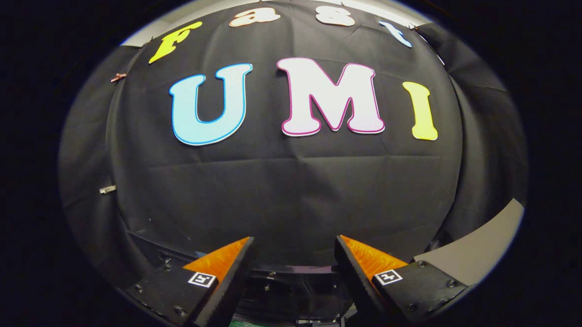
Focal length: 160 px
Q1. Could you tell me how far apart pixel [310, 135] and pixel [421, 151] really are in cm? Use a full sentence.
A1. The 3D distance between pixel [310, 135] and pixel [421, 151] comes to 46.0cm.

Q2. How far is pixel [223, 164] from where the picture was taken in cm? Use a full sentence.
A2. From the lens, pixel [223, 164] is about 47.0cm away.

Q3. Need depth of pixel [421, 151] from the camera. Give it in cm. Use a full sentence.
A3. From the lens, pixel [421, 151] is about 49.0cm away.

